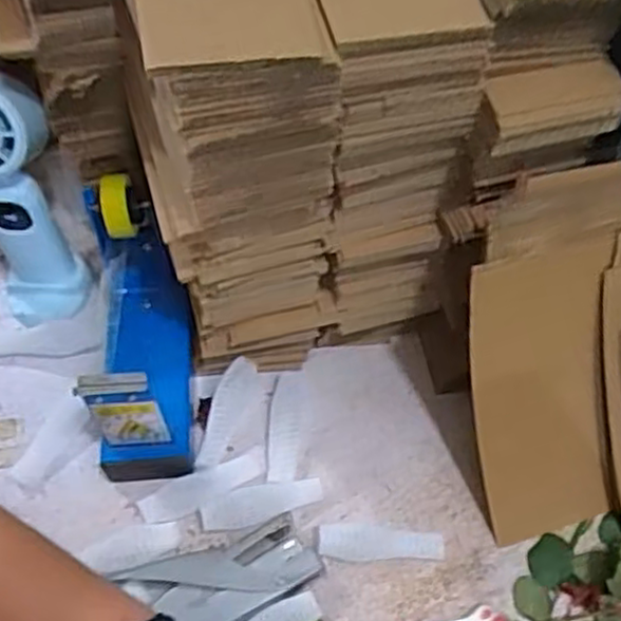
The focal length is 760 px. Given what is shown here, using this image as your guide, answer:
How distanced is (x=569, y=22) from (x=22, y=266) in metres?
0.443

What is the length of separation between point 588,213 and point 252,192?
0.655 feet

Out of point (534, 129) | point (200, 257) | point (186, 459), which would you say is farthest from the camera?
point (186, 459)

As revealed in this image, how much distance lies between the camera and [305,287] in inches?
22.02

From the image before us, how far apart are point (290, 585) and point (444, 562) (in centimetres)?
11.2

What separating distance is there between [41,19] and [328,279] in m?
0.237

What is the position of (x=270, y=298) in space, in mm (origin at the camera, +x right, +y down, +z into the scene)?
(-26, -6, 557)

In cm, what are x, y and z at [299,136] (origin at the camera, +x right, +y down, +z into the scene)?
(-0.4, -8.9, 41.9)

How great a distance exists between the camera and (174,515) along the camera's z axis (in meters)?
0.542

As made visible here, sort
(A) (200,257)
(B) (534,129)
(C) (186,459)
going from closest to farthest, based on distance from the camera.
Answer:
(B) (534,129) < (A) (200,257) < (C) (186,459)

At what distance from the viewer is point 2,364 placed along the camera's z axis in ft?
2.069

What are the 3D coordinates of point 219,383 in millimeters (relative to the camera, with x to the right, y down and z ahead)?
(-70, 60, 614)

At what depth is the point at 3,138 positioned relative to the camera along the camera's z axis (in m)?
0.547

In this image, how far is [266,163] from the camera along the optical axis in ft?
1.404

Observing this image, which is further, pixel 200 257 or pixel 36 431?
pixel 36 431

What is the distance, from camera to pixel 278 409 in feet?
1.969

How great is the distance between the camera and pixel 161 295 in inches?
24.60

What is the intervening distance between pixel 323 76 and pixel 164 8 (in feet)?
1.024

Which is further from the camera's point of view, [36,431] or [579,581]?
[36,431]

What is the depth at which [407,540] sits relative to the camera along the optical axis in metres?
0.525

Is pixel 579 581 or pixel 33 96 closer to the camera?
pixel 579 581

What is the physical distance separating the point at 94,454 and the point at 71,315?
125 millimetres

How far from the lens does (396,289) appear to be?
0.586 meters
